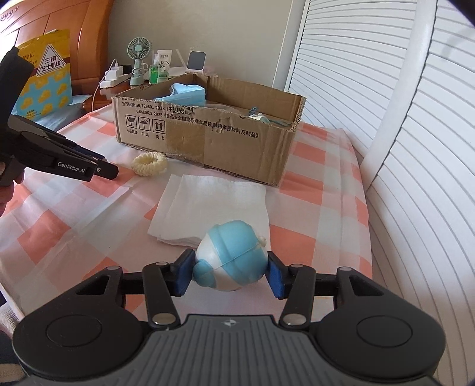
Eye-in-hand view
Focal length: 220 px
Prompt: If one arm comes in from the left edge of the photo and another from the right, which arm is nearer to the cream scrunchie, right or left?
(1) right (2) left
Response: (2) left

Prompt: If a loop walks image rows from top to bottom, which of the cream scrunchie or the blue-and-white soft toy does it hit first?
(1) the blue-and-white soft toy (2) the cream scrunchie
Response: (2) the cream scrunchie

Prompt: To bring the cream scrunchie to the middle of the view, should the viewport pan right or left?
(1) left (2) right
Response: (1) left

Prompt: A robot must accept the correct claim about distance to the camera. Which does it accept: the cream scrunchie is nearer or the blue-and-white soft toy is nearer?
(1) the blue-and-white soft toy is nearer (2) the cream scrunchie is nearer
Response: (1) the blue-and-white soft toy is nearer

Prompt: Suppose a depth sensor read the blue-and-white soft toy as exactly as far away as the cream scrunchie, and the reading for the cream scrunchie was accurate. Was the reading for the blue-and-white soft toy too high or too low?
(1) too low (2) too high
Response: (2) too high

